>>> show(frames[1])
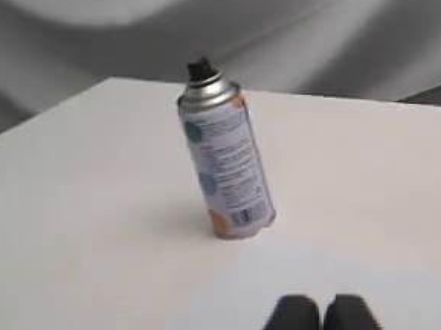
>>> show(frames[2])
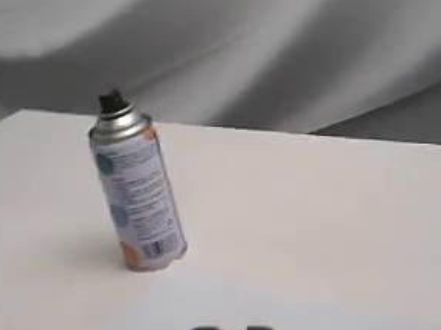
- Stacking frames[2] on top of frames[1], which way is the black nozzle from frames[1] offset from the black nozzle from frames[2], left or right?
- Right
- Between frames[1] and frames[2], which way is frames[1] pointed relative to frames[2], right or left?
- Left
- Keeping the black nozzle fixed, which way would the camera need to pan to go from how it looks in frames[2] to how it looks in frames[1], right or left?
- Left
